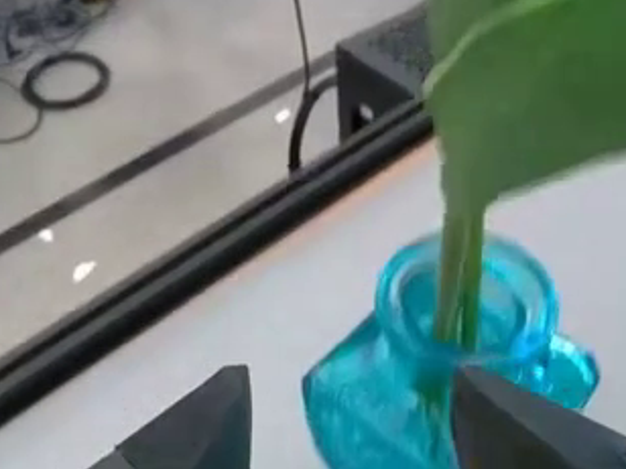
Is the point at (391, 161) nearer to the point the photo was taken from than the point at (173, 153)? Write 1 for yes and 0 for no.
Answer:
1
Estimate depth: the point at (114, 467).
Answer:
approximately 68 mm
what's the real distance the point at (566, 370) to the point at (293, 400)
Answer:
approximately 143 mm
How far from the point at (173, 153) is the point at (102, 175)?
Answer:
approximately 199 mm
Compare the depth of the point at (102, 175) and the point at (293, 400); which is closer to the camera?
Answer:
the point at (293, 400)
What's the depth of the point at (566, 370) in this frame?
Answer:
approximately 179 mm
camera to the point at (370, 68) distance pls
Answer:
approximately 993 mm
